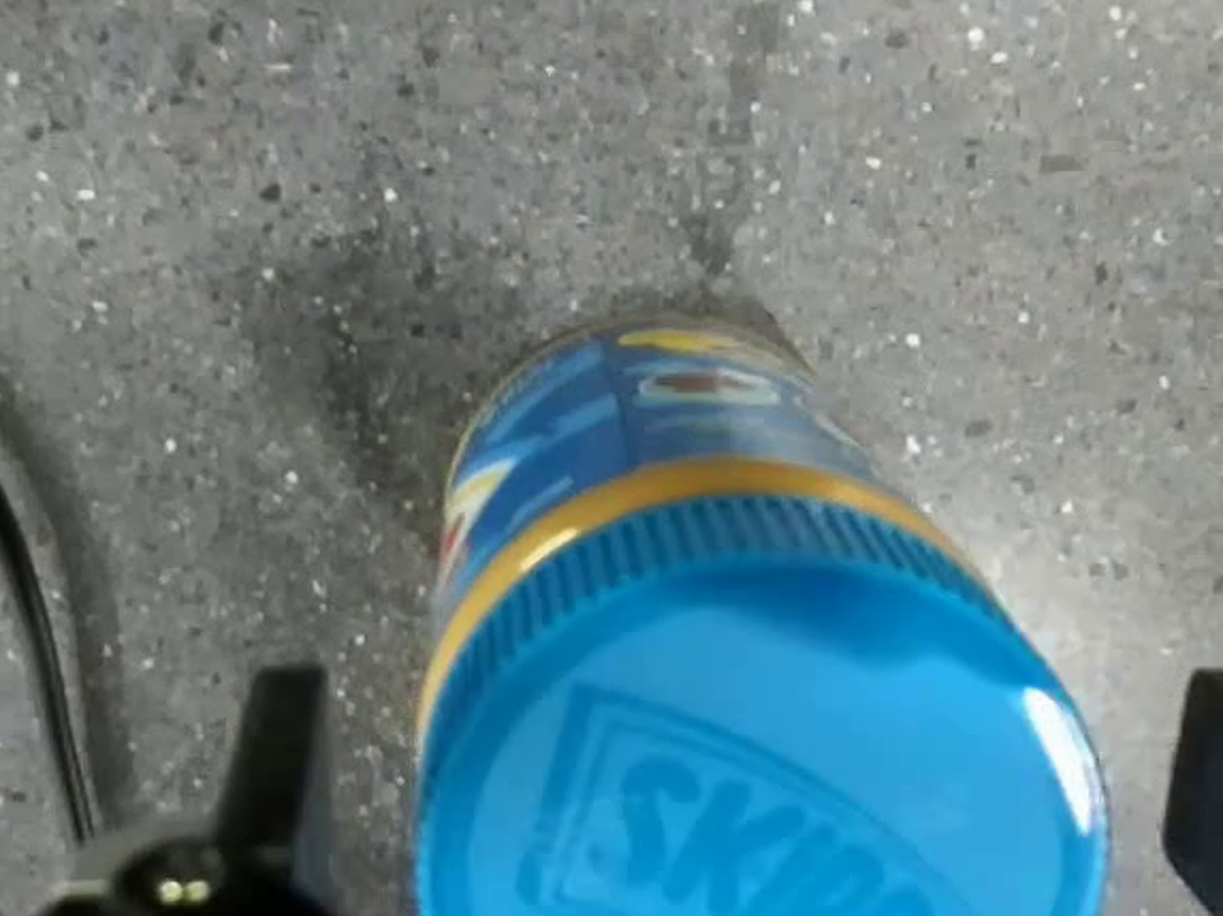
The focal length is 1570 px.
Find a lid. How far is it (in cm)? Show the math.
Pixel: (767, 784)
Edge pixels: (421, 805), (1097, 770)
Apparent span = √((1097 − 421)² + (805 − 770)²) = 677 px
Actual span ≈ 7.1 cm
Distance from the camera = focal length × actual span / apparent span = 1570 × 7.1 / 677 = 16.5 cm
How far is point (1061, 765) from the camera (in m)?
0.163
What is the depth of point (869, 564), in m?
0.162
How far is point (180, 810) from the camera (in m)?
0.306
